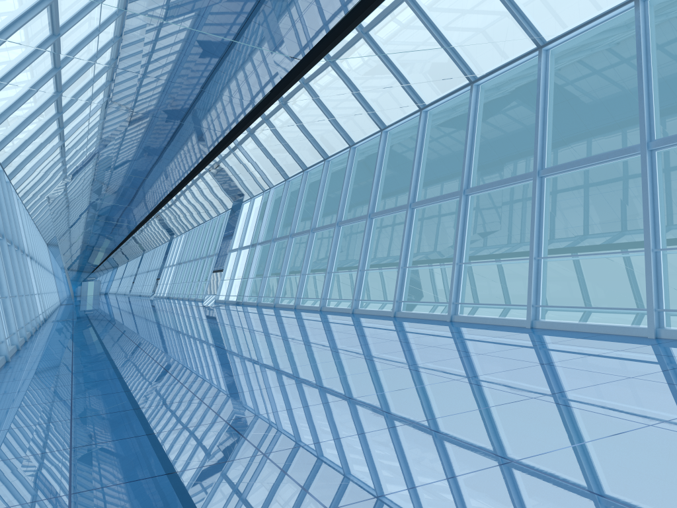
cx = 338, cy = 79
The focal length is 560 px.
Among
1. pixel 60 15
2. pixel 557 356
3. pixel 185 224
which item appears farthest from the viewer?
pixel 185 224

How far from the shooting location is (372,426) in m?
3.62

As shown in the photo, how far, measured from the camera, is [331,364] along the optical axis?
243 inches

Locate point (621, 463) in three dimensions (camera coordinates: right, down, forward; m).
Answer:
(1.36, 1.84, 2.69)

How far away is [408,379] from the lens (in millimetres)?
5046

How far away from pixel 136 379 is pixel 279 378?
1764 mm

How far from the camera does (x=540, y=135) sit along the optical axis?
9307mm

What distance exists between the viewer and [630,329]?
664cm

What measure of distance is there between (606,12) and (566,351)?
5.11 meters

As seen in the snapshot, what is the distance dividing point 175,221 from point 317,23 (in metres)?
25.1

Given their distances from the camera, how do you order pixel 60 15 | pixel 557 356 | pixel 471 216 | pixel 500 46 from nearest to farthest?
pixel 557 356 → pixel 60 15 → pixel 500 46 → pixel 471 216

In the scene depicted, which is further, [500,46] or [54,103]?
[54,103]

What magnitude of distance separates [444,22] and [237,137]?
5.43 metres

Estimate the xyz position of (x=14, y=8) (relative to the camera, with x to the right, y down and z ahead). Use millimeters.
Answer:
(-3889, -855, 6726)

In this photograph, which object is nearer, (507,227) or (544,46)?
(544,46)

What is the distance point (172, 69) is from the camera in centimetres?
797

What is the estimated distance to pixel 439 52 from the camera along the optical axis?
8.43 meters

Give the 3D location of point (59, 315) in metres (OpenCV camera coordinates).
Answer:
(-9.77, 8.26, 19.62)

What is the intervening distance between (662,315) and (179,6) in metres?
6.52

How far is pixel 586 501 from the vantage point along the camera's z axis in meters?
2.30

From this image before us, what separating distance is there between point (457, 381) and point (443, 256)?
3674 centimetres

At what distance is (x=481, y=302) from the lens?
133 ft
